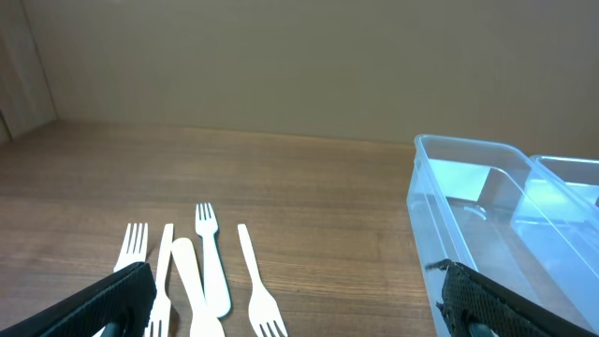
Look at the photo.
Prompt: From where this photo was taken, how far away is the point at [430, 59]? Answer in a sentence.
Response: Along the camera's viewing axis, the point at [430, 59] is 53.6 cm out.

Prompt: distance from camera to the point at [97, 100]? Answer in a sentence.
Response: From the lens, the point at [97, 100] is about 61.3 cm away.

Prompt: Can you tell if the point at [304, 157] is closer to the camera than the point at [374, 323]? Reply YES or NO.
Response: NO

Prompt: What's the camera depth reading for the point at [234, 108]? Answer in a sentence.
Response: In camera coordinates, the point at [234, 108] has a depth of 60.5 cm.

